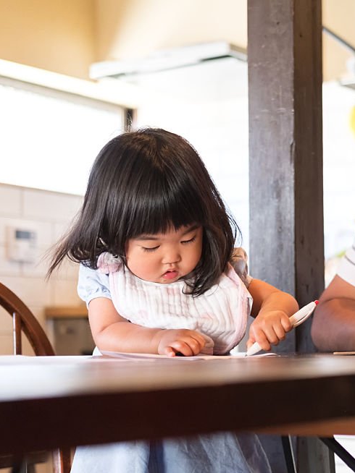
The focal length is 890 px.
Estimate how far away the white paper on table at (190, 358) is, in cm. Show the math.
Opposite edges: (92, 355), (275, 356)
Actual size ≈ 26.5 cm
Size in pixels = √((275 − 92)² + (356 − 355)²) = 183 px
Depth = focal length × actual size / size in pixels = 890 × 26.5 / 183 = 128.9 cm
